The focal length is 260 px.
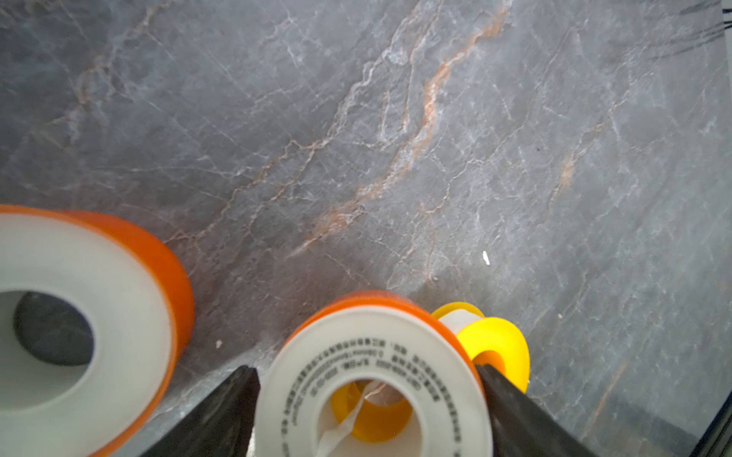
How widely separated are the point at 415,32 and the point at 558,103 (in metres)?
0.11

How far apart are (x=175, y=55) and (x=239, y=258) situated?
7.4 cm

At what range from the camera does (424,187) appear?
13.5cm

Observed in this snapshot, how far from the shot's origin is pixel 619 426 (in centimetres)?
21.8

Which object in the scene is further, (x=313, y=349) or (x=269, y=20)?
(x=269, y=20)

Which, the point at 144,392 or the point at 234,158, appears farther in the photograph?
the point at 234,158

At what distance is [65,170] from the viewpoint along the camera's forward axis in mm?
85

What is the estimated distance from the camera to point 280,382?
0.07 metres

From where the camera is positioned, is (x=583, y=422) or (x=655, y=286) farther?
(x=655, y=286)

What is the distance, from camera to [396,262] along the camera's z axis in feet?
0.43

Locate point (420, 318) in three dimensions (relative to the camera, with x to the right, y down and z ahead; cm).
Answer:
(1.7, 2.5, 7.6)

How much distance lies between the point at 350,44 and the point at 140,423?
152 mm

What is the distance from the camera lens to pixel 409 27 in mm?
126

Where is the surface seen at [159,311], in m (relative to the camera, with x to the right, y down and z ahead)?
(-0.061, 0.023, 0.077)

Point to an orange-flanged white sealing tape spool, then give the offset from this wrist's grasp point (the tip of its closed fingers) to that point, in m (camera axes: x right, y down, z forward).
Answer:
[372,348], offset (0.002, -0.019, -0.023)

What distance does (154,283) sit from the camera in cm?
7.6

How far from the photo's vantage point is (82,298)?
7.1 cm

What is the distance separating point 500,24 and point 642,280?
231 mm
